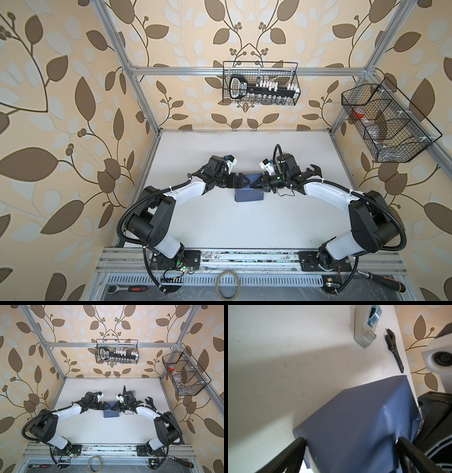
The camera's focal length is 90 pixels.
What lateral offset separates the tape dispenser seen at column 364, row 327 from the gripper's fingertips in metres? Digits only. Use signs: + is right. 0.037
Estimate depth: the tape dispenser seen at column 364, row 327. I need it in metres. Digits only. 0.249
